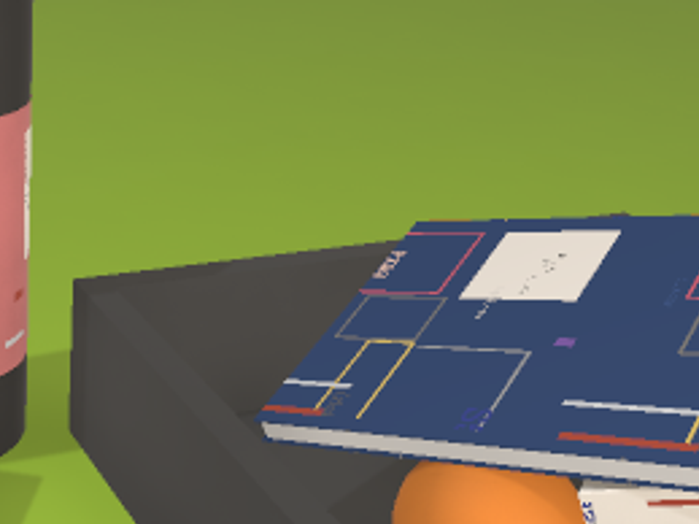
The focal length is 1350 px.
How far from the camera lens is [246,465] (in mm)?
450

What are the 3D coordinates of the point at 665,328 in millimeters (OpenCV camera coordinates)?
(107, 23, 499)

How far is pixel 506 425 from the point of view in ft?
1.564

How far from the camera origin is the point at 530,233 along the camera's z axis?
0.585 meters

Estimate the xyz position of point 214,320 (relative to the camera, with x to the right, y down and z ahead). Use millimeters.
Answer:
(-60, 26, 605)

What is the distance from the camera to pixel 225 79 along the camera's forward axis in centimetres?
119.3

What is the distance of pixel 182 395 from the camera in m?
0.490

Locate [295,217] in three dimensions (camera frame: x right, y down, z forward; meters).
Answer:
(-0.035, -0.029, 0.890)

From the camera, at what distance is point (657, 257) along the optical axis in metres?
0.540

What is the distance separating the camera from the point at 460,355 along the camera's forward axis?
52.2 cm

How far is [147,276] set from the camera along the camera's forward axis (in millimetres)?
586

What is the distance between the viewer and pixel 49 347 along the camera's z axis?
26.66 inches
